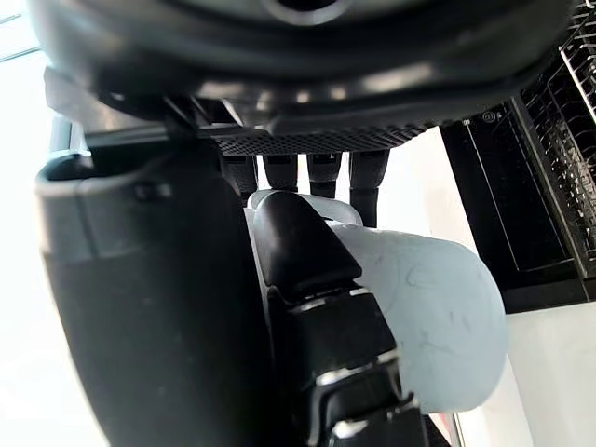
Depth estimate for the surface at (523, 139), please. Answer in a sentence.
From the lens, the surface at (523, 139) is about 0.357 m away.
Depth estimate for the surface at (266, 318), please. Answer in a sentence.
From the lens, the surface at (266, 318) is about 0.064 m away.
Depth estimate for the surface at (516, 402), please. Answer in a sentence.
From the lens, the surface at (516, 402) is about 0.253 m away.
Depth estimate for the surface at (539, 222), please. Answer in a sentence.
From the lens, the surface at (539, 222) is about 0.324 m away.
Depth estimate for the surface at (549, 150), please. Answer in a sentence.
From the lens, the surface at (549, 150) is about 0.352 m away.
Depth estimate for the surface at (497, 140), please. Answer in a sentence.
From the lens, the surface at (497, 140) is about 0.356 m away.
